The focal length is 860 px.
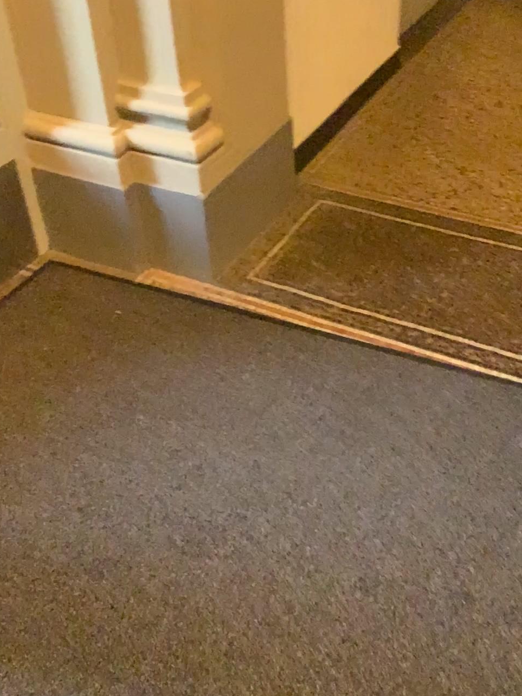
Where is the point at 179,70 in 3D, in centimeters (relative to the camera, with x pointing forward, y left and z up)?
(220, 21, 71)

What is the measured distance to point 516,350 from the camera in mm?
2166

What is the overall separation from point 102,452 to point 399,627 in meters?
0.77

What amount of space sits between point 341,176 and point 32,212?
1023mm

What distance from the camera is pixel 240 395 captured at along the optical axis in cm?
209

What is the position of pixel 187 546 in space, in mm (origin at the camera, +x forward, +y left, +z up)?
(1758, 147, -398)

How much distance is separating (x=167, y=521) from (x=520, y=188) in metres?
1.68

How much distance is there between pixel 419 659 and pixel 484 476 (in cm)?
46

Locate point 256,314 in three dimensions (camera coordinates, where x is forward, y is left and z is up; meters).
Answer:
(2.33, 0.01, 0.09)

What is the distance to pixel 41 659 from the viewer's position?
158cm

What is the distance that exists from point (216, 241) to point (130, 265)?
0.83ft

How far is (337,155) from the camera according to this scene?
3.00m

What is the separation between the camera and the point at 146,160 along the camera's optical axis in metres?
2.33

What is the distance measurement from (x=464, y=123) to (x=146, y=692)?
7.83ft

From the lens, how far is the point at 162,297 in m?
2.41

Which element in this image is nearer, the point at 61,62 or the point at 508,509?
the point at 508,509

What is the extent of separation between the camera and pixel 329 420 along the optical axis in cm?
201

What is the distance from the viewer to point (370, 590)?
165cm

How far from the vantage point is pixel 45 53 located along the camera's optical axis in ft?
7.37
